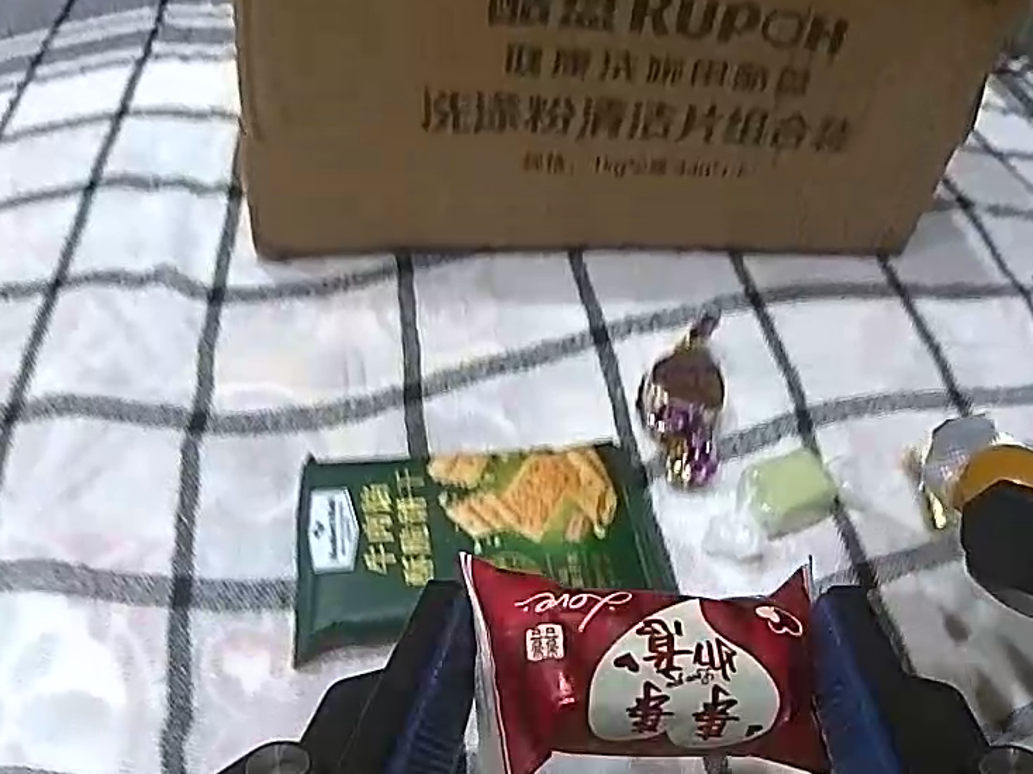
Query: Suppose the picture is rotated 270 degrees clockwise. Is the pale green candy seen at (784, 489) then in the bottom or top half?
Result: Top.
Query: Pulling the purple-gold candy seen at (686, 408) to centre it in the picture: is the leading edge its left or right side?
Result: Left.
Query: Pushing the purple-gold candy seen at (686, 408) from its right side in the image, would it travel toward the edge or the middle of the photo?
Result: The middle.
